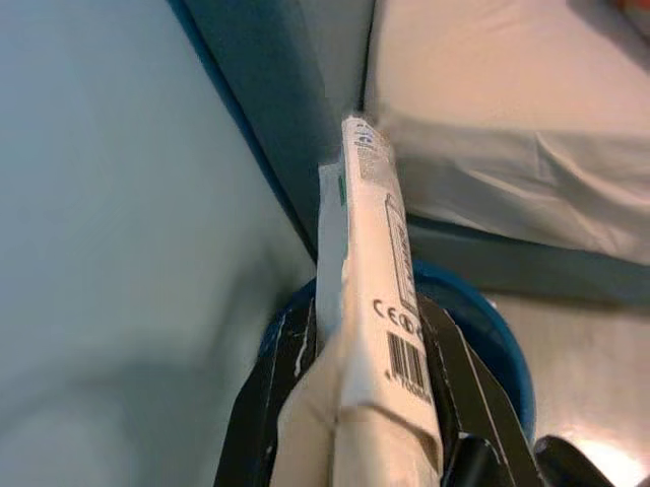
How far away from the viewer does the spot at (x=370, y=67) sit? 16.7 inches
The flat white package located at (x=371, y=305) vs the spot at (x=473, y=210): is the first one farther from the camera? No
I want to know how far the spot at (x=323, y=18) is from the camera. 12.0 inches
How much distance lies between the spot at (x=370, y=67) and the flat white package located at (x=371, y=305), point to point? 16.0 inches
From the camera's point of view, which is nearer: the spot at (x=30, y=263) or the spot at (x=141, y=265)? The spot at (x=30, y=263)
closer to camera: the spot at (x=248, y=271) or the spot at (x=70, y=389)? The spot at (x=70, y=389)
